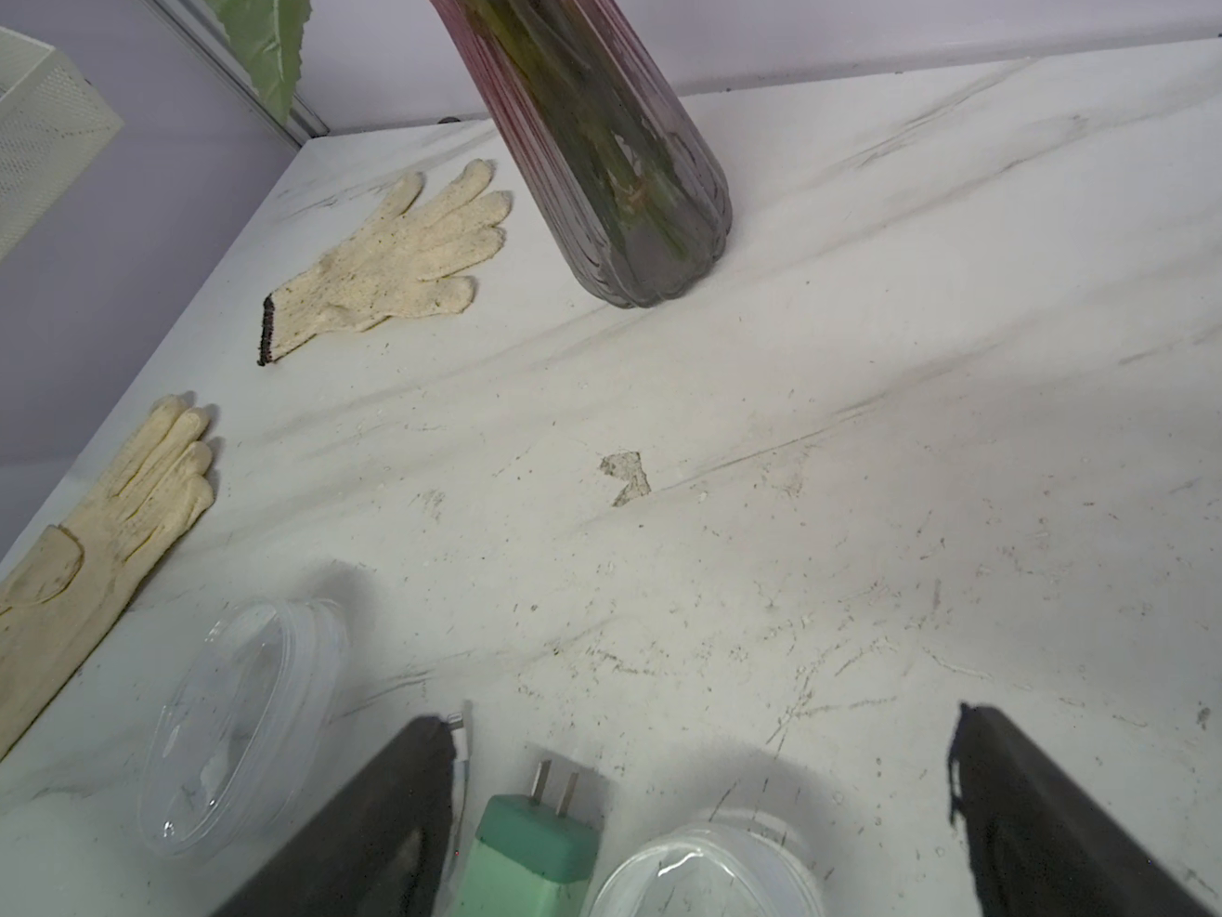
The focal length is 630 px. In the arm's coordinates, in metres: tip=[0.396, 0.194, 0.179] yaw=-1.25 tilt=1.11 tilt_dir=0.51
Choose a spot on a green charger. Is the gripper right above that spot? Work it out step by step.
Green charger: pixel (518, 903)
Where the gripper would land: (861, 812)
Error right in the image ≈ -0.118 m
Error up in the image ≈ -0.026 m
Image right, in the arm's axes = (cos(yaw), sin(yaw)) = (cos(-1.25), sin(-1.25)) = (0.315, -0.949)
Image up, in the arm's axes = (-sin(yaw), cos(yaw)) = (0.949, 0.315)
Move = error right × image right + error up × image up = -0.118 × (0.315, -0.949) + (-0.026) × (0.949, 0.315) = (-0.062, 0.104) m
Goal = tip + move = (0.396, 0.194) + (-0.062, 0.104) = (0.334, 0.298) m
Distance to move = √((-0.062)² + 0.104²) = 0.121 m
Lined up (within 0.02 m)? 0.121 ≥ 0.02, so no
